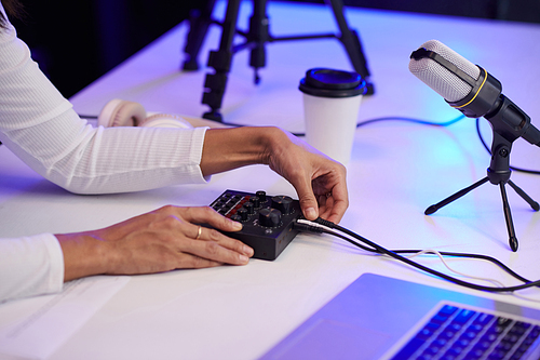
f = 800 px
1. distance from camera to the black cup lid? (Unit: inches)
42.3
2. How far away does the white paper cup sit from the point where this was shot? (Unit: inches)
43.1
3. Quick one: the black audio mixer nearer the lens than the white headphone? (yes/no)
yes
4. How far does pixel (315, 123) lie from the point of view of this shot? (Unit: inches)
43.8
